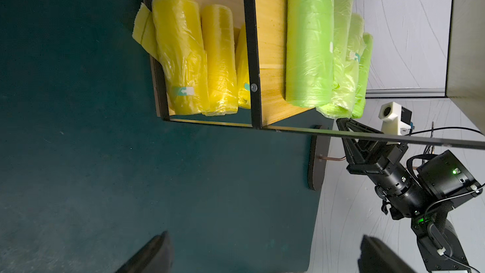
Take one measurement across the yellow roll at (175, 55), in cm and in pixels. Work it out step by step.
Physical size ≈ 5.3 cm
Opposite edges: (159, 58), (205, 52)
Size in the image = √((205 − 159)² + (58 − 52)²) = 46 px
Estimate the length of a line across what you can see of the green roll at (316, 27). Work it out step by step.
Physical size ≈ 4.6 cm
Opposite edges: (287, 27), (333, 27)
Size in the image = 333 − 287 = 46 px
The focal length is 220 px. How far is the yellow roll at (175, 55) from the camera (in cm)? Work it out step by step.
Depth = focal length × physical size ÷ size in the image = 220 × 5.3 ÷ 46 = 25.3 cm
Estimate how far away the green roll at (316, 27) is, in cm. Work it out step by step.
Depth = focal length × physical size ÷ size in the image = 220 × 4.6 ÷ 46 = 22.0 cm
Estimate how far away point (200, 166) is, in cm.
36.8
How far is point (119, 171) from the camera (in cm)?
26.9
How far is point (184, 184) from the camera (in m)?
0.345
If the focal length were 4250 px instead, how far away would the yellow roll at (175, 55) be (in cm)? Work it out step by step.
Depth = focal length × physical size ÷ size in the image = 4250 × 5.3 ÷ 46 = 489.7 cm
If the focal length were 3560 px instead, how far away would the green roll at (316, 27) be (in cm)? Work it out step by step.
Depth = focal length × physical size ÷ size in the image = 3560 × 4.6 ÷ 46 = 356.0 cm
